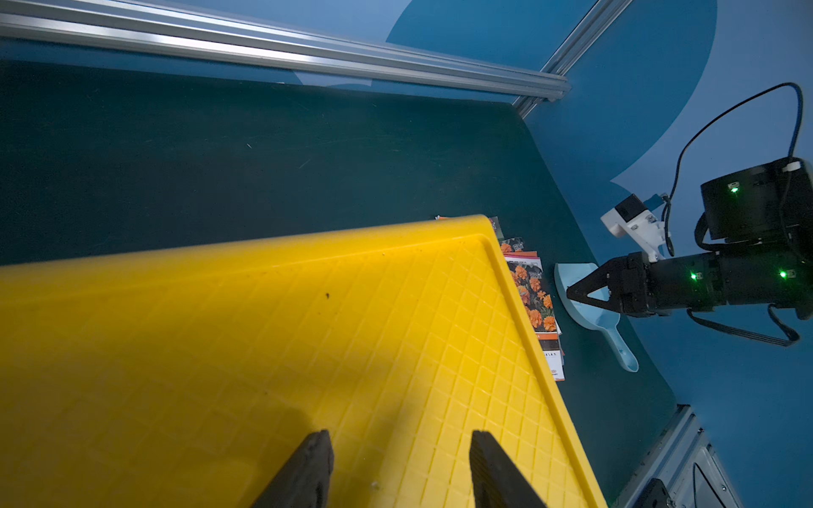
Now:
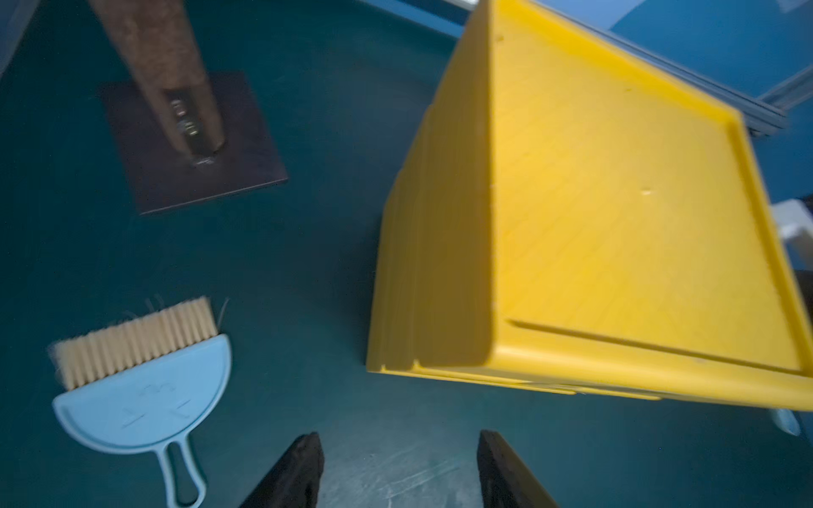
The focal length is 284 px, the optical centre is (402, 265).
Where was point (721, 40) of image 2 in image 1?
[511, 25]
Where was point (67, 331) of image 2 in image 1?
out of view
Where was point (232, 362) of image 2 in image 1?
out of view
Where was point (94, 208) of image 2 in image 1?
out of view
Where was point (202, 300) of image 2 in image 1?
out of view
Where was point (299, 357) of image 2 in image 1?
out of view
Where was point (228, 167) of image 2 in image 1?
out of view
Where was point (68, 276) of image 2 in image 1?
out of view
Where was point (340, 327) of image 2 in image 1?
out of view
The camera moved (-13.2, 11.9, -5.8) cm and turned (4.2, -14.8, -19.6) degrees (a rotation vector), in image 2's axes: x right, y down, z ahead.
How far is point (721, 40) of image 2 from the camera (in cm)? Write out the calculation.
Match in image 1: (511, 25)
Lens distortion: small, but non-square pixels can throw off triangulation
Depth by eye ≈ 49.6 cm
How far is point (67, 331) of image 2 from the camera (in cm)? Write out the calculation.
Match in image 1: out of view, so can't triangulate
Depth by eye ≈ 23.5 cm
